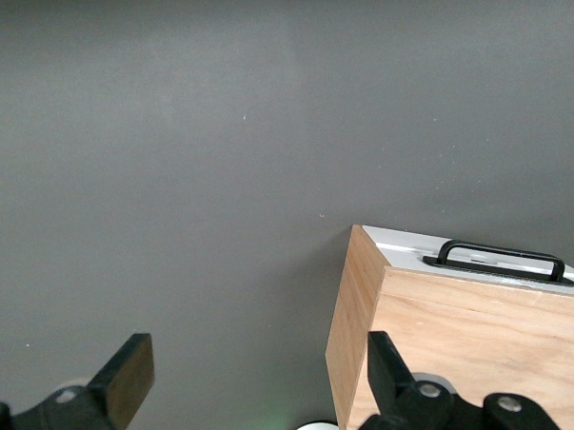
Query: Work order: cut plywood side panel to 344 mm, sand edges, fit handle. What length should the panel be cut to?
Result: The panel should be cut to 344 mm.
Query: Taking the cabinet at pixel (454, 346) as the reference, how far behind it is point (12, 242) in depth, in inches? Round it.
Result: 7
Query: I want to know how far point (174, 326) is from the camera. Report lengths in inches. Round it.
Result: 26
Query: Looking at this photo, what's the depth of point (188, 98), in inches? Round it.
Result: 23
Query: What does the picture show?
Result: A light wooden box with a white panel and a handle sits on a plain grey surface, with dark gripper fingers at the bottom edge.
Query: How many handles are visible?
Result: Just one.
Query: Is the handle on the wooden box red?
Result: No, the handle is black.
Query: Find the distance between point (102, 393) and the camera. Report lengths in inches. Round it.
Result: 4
